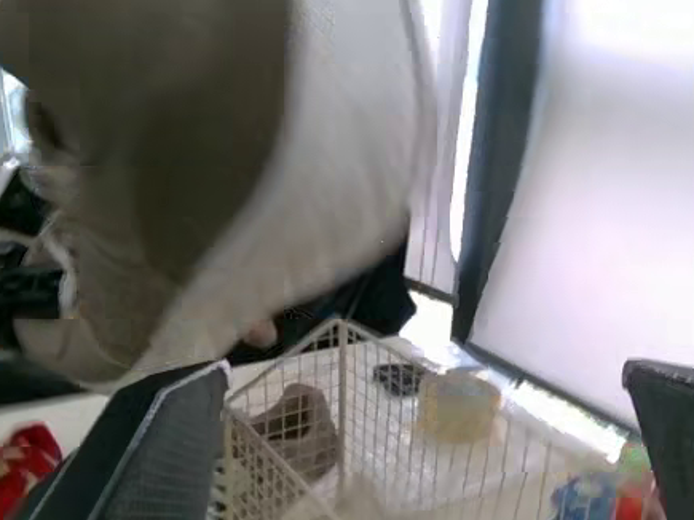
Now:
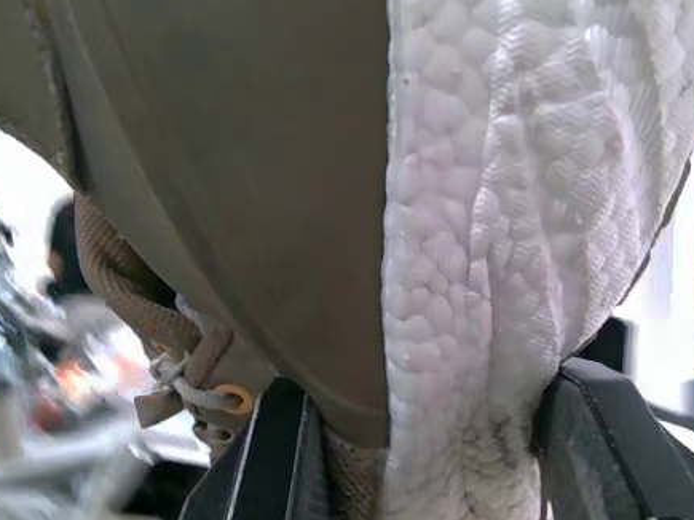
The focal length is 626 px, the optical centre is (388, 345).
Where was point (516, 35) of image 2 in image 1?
out of view
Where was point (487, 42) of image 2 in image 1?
out of view
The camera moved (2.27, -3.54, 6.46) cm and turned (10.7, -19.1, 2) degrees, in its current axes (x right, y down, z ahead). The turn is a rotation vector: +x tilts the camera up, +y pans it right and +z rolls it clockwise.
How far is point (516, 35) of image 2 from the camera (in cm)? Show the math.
Match in image 1: out of view, so can't triangulate
Estimated depth ≈ 6.3 cm
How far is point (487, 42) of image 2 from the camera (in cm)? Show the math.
Match in image 1: out of view, so can't triangulate
Estimated depth ≈ 6.3 cm
